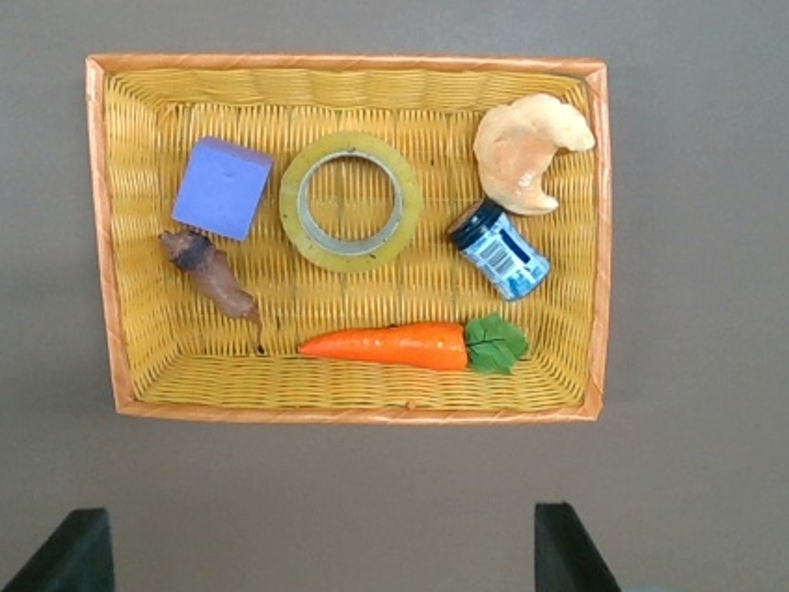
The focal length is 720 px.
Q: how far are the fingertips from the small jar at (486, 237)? about 17.0 in
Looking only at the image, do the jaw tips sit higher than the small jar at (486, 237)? no
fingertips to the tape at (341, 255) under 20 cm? no
